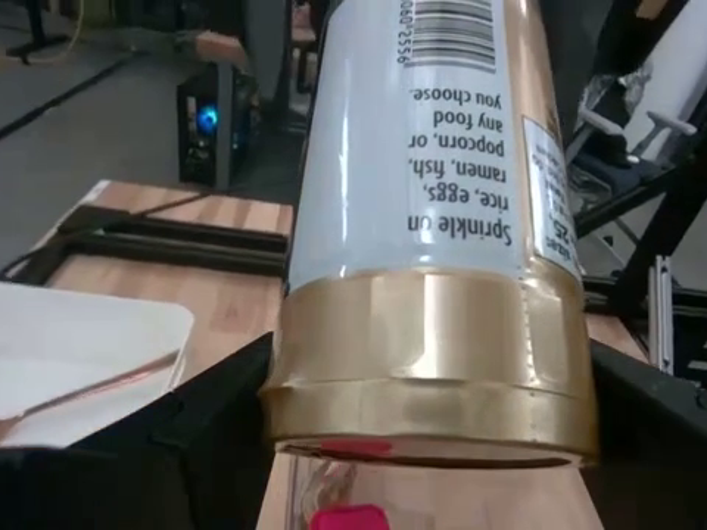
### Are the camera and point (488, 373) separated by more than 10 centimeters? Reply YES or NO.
NO.

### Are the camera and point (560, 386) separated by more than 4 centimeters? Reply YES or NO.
YES.

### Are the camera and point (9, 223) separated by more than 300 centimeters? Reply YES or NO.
NO.

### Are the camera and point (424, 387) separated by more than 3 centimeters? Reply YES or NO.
YES.

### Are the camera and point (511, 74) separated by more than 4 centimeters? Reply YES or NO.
YES.

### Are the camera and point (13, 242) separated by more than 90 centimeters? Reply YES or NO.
YES.

